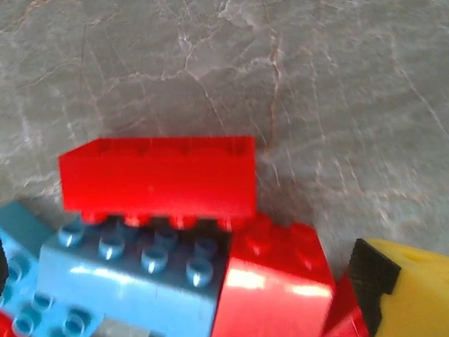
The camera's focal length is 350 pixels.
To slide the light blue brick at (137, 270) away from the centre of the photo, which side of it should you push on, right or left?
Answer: right
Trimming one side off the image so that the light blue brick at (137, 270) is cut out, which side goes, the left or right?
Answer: left
